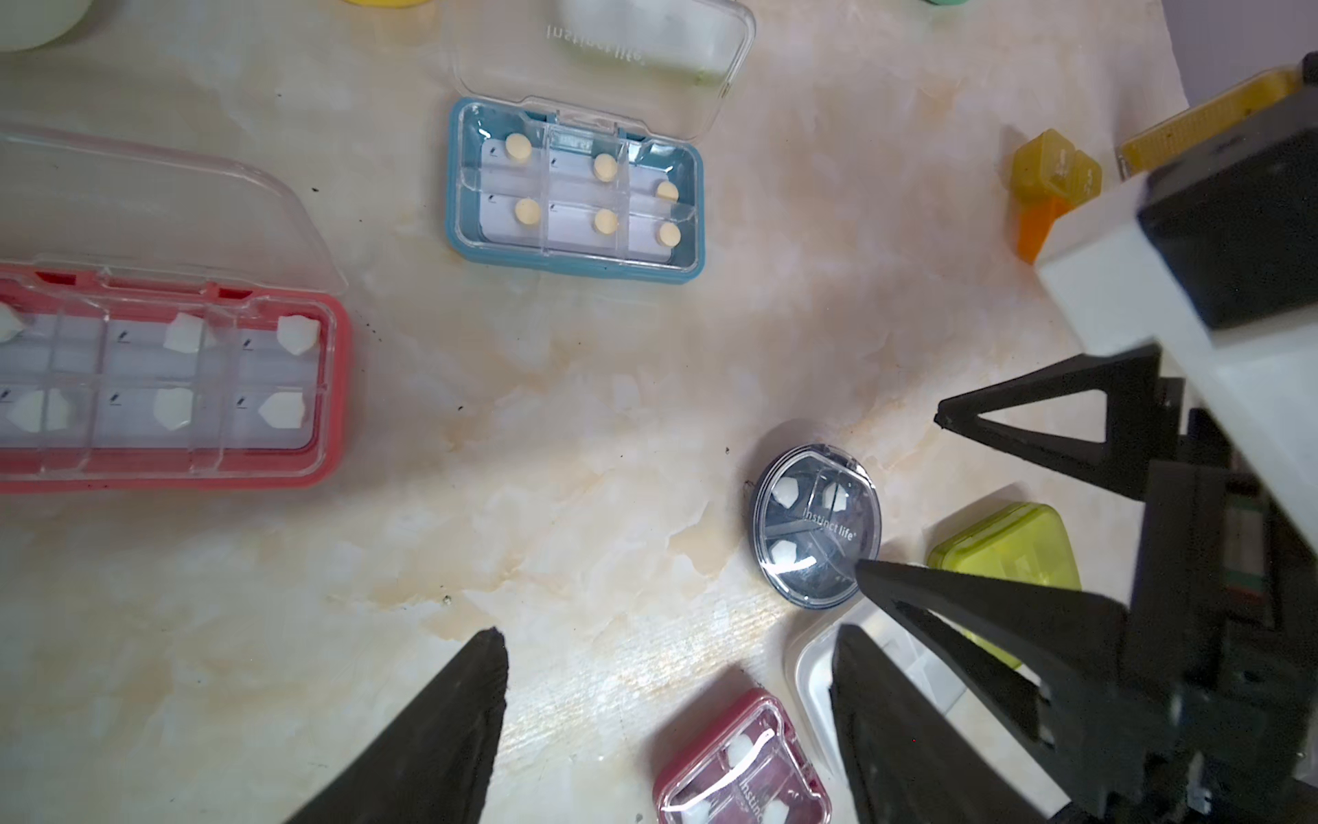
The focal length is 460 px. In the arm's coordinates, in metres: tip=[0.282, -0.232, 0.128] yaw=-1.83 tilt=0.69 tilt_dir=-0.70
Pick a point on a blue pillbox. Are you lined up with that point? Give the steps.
Blue pillbox: at (576, 207)
Spot straight below the gripper: (575, 561)
Gap right in the image: about -0.003 m
Gap up in the image: about 0.153 m
Image right, in the arm's axes = (cos(yaw), sin(yaw)) = (cos(-1.83), sin(-1.83)) = (-0.256, -0.967)
Image up, in the arm's axes = (-sin(yaw), cos(yaw)) = (0.967, -0.256)
Move = gap right * image right + gap up * image up = -0.003 * (-0.256, -0.967) + 0.153 * (0.967, -0.256) = (0.149, -0.036) m
Goal = tip + move = (0.282, -0.232) + (0.149, -0.036) = (0.431, -0.268) m
Length of the move = sqrt(0.149^2 + (-0.036)^2) = 0.153 m
Lined up (within 0.02 m)? 0.153 >= 0.02, so no
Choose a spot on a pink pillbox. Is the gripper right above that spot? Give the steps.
Pink pillbox: at (334, 399)
Spot straight below the gripper: (575, 561)
Gap right in the image: about -0.091 m
Gap up in the image: about 0.061 m
Image right, in the arm's axes = (cos(yaw), sin(yaw)) = (cos(-1.83), sin(-1.83)) = (-0.256, -0.967)
Image up, in the arm's axes = (-sin(yaw), cos(yaw)) = (0.967, -0.256)
Move = gap right * image right + gap up * image up = -0.091 * (-0.256, -0.967) + 0.061 * (0.967, -0.256) = (0.082, 0.072) m
Goal = tip + move = (0.282, -0.232) + (0.082, 0.072) = (0.364, -0.160) m
Length of the move = sqrt(0.082^2 + 0.072^2) = 0.109 m
Lined up (within 0.02 m)? 0.109 >= 0.02, so no
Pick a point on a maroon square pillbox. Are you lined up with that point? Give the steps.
Maroon square pillbox: at (743, 770)
Spot straight below the gripper: (575, 561)
Gap right in the image: about 0.075 m
Gap up in the image: about -0.088 m
Image right, in the arm's axes = (cos(yaw), sin(yaw)) = (cos(-1.83), sin(-1.83)) = (-0.256, -0.967)
Image up, in the arm's axes = (-sin(yaw), cos(yaw)) = (0.967, -0.256)
Move = gap right * image right + gap up * image up = 0.075 * (-0.256, -0.967) + (-0.088) * (0.967, -0.256) = (-0.104, -0.050) m
Goal = tip + move = (0.282, -0.232) + (-0.104, -0.050) = (0.178, -0.282) m
Length of the move = sqrt((-0.104)^2 + (-0.050)^2) = 0.115 m
Lined up (within 0.02 m)? 0.115 >= 0.02, so no
